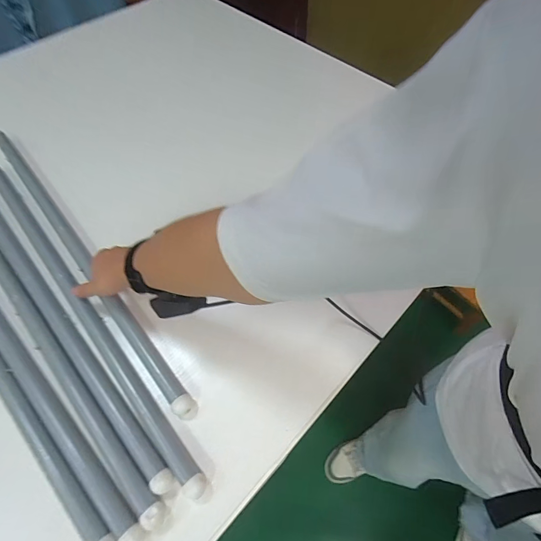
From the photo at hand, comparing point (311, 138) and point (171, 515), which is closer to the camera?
point (171, 515)

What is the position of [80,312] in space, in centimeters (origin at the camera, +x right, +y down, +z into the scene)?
(-29.8, 6.6, 57.2)

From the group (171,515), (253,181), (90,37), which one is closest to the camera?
(171,515)

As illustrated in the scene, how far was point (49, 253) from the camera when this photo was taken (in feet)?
2.057

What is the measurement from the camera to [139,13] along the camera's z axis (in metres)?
1.161

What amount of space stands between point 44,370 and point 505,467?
64.2 centimetres

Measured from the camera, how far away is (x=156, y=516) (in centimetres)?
41.4

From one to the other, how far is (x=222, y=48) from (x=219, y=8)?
0.108 metres

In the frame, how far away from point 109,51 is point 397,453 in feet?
4.758

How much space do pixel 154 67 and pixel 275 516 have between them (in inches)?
62.11

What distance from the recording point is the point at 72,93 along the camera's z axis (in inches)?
49.27

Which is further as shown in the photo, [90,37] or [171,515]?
[90,37]

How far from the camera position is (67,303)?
0.577 meters

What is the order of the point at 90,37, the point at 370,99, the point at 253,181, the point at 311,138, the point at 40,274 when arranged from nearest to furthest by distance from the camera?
the point at 40,274
the point at 90,37
the point at 370,99
the point at 311,138
the point at 253,181

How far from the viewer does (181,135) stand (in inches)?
56.21

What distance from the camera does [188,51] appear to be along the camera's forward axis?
4.002 ft

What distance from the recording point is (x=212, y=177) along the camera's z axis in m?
1.593

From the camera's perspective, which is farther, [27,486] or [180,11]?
[180,11]

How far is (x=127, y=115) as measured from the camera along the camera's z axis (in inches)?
52.92

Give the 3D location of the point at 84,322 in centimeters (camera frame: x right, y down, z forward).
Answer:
(-28.7, 8.1, 56.2)

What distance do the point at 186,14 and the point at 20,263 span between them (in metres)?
1.027

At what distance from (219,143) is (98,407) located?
1.217 metres

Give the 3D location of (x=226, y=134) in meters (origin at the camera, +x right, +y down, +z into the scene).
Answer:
(-0.174, -0.557, 1.444)
